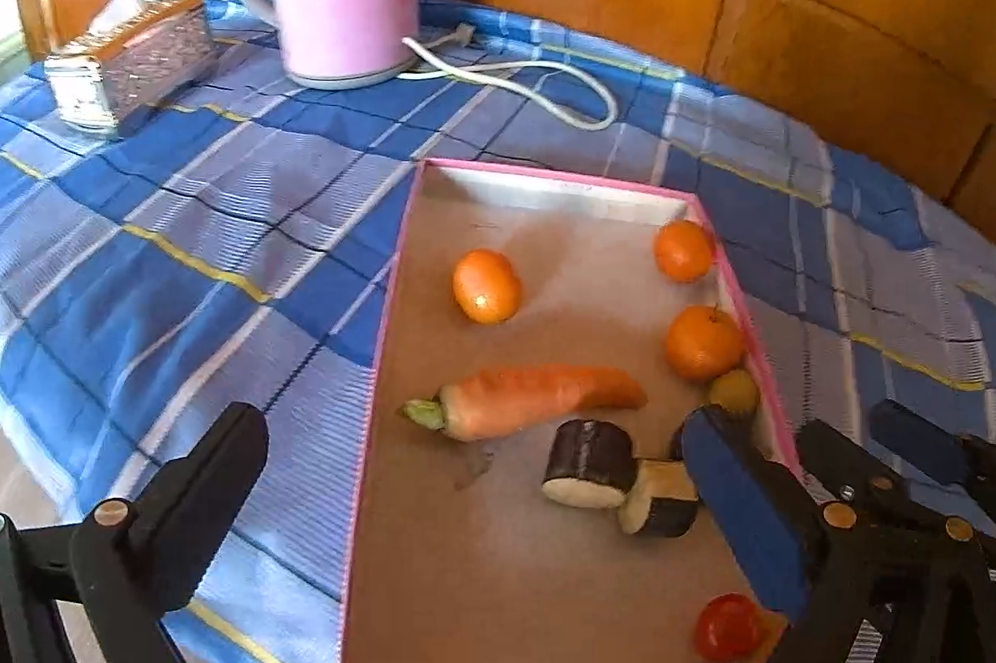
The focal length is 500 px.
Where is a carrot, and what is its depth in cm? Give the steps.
Position in the image: (498, 402)
Endpoints: (516, 367), (528, 426)
Span in the image = √((528 − 516)² + (426 − 367)²) = 60 px
Physical span ≈ 2.5 cm
Distance from the camera = focal length × physical span ÷ span in the image = 500 × 2.5 ÷ 60 = 20.8 cm
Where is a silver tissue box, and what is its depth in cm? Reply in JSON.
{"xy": [106, 77], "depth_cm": 35.2}
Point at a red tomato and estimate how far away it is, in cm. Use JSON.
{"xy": [728, 632], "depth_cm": 13.2}
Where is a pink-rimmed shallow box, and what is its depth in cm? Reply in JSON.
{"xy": [502, 614], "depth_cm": 15.7}
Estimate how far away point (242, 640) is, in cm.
14.2
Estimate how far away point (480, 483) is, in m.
0.197
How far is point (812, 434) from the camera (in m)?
0.136
